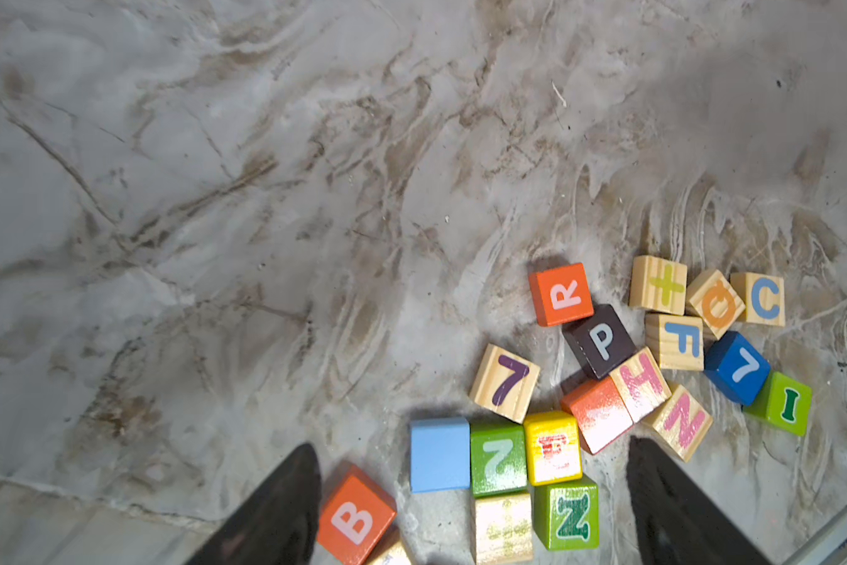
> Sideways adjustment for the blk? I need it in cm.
7 cm to the right
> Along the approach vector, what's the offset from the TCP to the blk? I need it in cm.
roughly 10 cm
